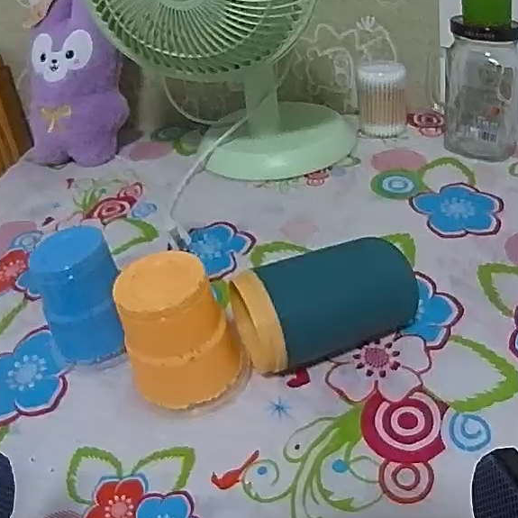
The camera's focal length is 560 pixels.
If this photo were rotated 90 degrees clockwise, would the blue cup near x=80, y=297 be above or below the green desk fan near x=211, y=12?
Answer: above
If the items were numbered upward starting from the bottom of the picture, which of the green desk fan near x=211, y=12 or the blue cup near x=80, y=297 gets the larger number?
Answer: the green desk fan
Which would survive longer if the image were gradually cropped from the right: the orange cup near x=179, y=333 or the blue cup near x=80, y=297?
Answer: the blue cup
